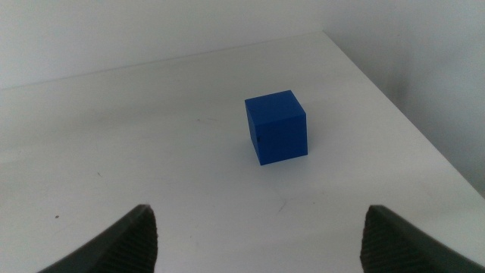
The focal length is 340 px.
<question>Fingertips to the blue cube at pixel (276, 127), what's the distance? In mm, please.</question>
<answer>212 millimetres.</answer>
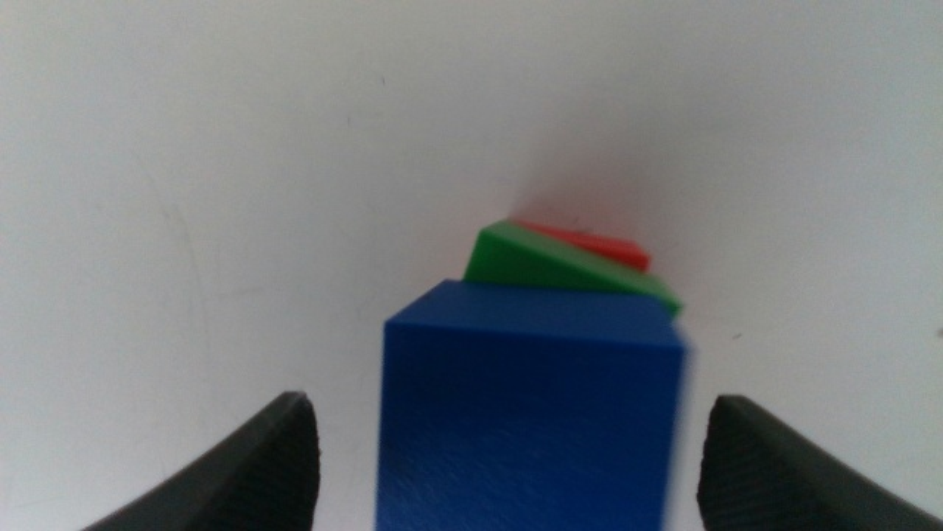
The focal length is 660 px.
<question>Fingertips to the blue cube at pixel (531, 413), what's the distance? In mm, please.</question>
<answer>18 millimetres.</answer>
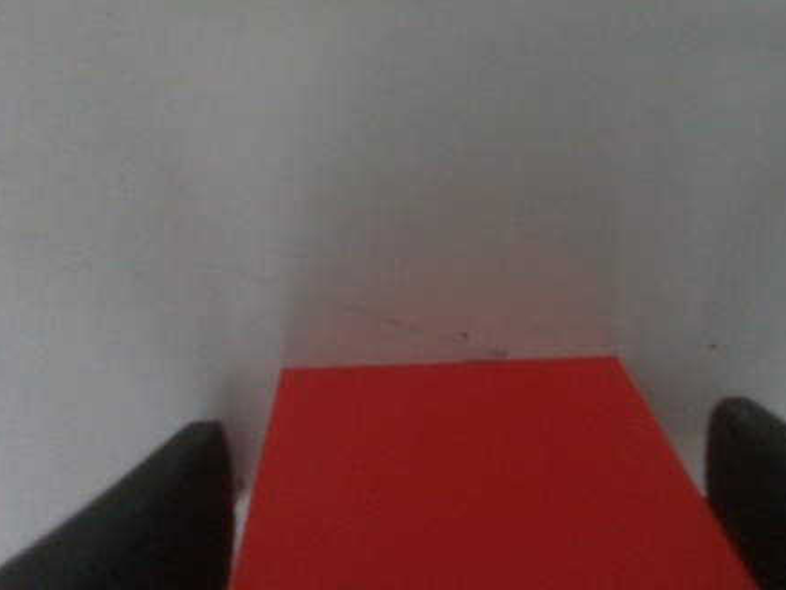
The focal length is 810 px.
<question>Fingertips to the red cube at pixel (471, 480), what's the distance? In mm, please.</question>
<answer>27 millimetres.</answer>
